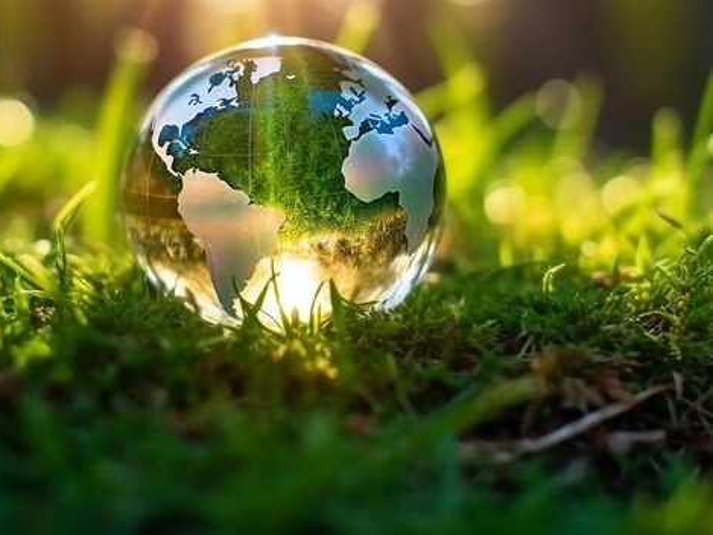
[INFO] the transparent sphere grasp width: 78 millimeters
[INFO] grip width for the dried twig near x=560, y=433: 3 millimeters
[INFO] the transparent sphere or the dried twig near x=560, y=433 in front: the dried twig
